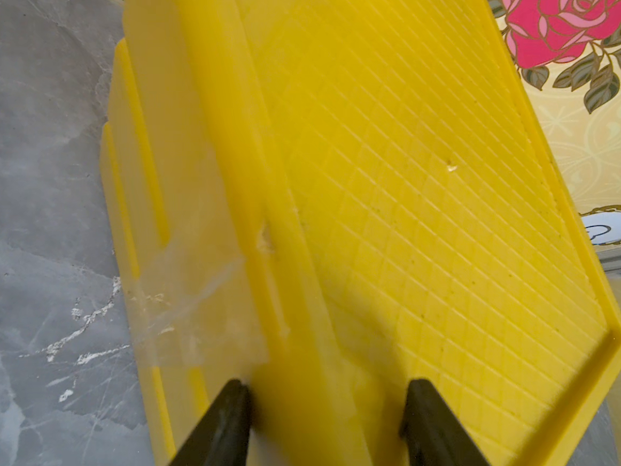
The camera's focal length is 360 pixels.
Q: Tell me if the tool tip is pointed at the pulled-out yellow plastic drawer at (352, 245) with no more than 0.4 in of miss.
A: No.
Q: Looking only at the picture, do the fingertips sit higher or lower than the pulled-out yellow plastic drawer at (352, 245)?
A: In the picture, the fingertips appear lower than the pulled-out yellow plastic drawer at (352, 245).
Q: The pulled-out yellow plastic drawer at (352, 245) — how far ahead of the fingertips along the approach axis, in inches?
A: 1.2 in in the pointing direction.
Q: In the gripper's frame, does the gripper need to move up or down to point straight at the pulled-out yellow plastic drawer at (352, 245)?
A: Move the gripper up.
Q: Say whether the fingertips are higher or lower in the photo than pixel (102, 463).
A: The fingertips are higher in the photo.
